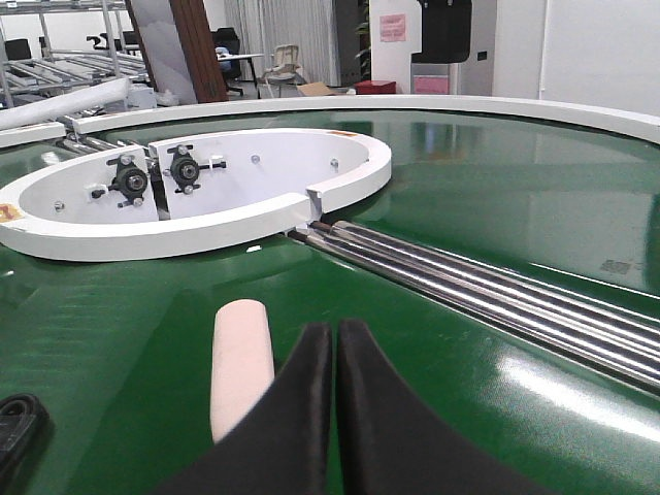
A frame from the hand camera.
Tell me the distance from the camera to pixel (353, 114).

1486 mm.

in the picture how much farther away pixel (97, 171) is than pixel (457, 329)

539 mm.

For pixel (462, 197) and pixel (437, 306), whose distance to the camera is larger?

Pixel (462, 197).

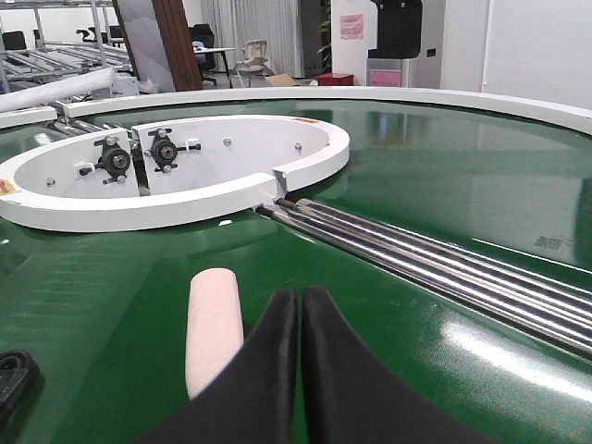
Tell me the distance from the camera to pixel (479, 49).

3136 mm.

in the picture how much farther away pixel (6, 110) is than pixel (435, 187)

979 mm.

For pixel (417, 396) and pixel (96, 193), whose distance to the camera is larger?

Pixel (96, 193).

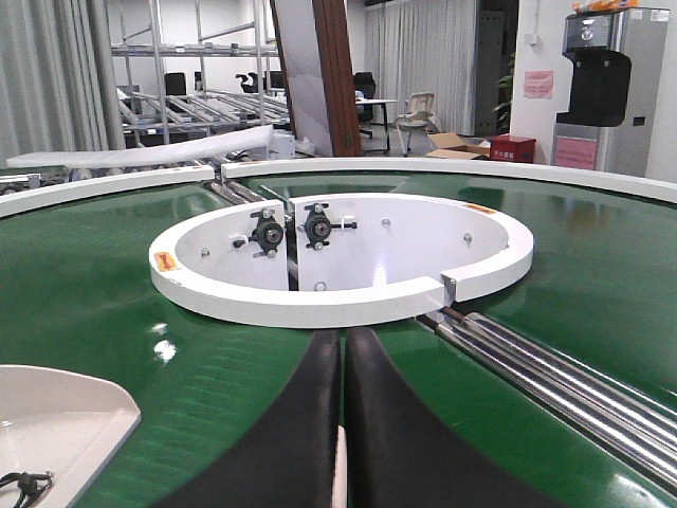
Tell me the distance from the camera to pixel (95, 148).

2402 mm.

For pixel (299, 189) and pixel (355, 170), whose distance to the camera is larger?

Pixel (355, 170).

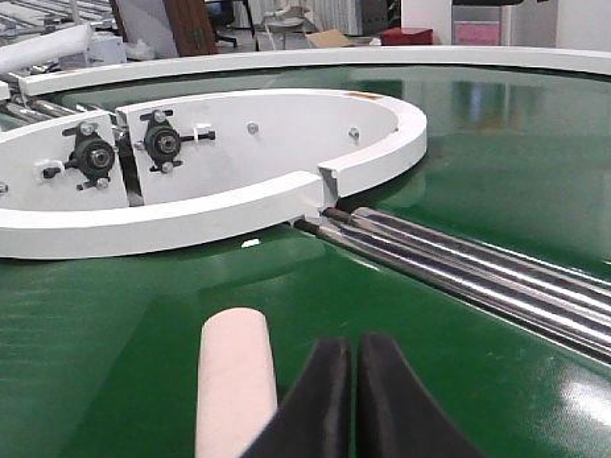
Tell me the distance from the camera to pixel (459, 371).

410 mm.

For pixel (136, 77) and pixel (52, 342), whose distance to the camera is larger?

Pixel (136, 77).

